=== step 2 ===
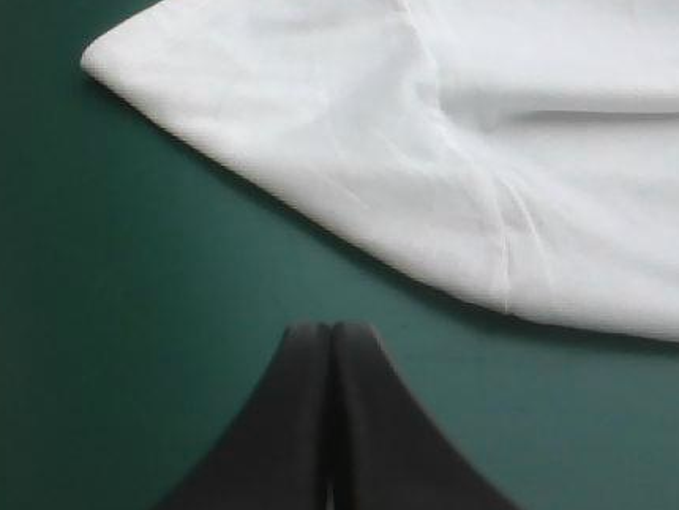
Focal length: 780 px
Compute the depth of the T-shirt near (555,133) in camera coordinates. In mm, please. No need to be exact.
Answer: around 292 mm
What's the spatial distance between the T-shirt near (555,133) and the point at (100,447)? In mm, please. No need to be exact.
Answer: around 190 mm
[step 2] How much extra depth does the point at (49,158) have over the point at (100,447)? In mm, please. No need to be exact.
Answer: around 58 mm
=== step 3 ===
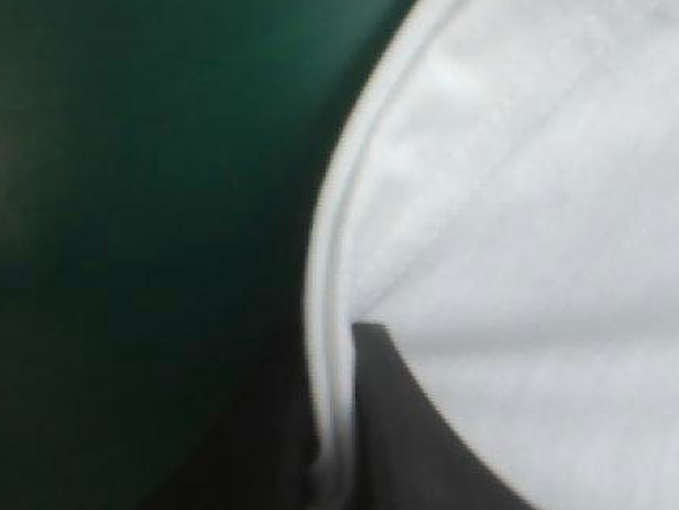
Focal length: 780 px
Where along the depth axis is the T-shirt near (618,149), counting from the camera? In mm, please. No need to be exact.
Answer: around 125 mm
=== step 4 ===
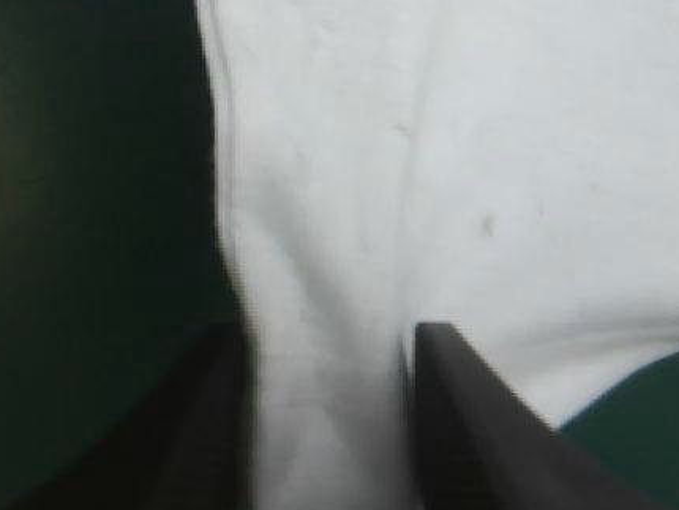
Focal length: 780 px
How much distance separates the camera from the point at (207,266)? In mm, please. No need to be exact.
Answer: around 187 mm
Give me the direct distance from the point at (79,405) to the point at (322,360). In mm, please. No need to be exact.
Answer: around 96 mm
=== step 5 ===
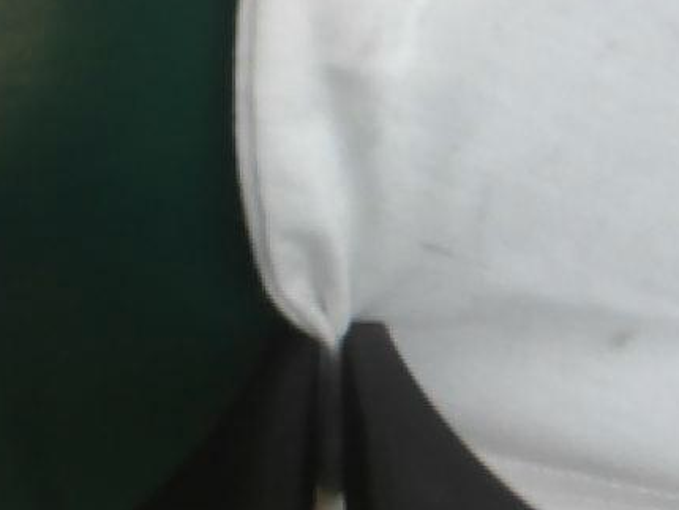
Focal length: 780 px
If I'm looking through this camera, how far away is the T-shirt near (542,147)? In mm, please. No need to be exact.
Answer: around 105 mm
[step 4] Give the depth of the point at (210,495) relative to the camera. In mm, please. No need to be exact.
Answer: around 91 mm
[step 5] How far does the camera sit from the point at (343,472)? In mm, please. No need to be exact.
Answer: around 112 mm
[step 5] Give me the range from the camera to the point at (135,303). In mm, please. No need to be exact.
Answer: around 109 mm
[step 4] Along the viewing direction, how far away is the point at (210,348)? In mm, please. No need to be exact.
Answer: around 106 mm
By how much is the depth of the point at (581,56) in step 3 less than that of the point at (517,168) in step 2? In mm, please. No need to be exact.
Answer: 161 mm
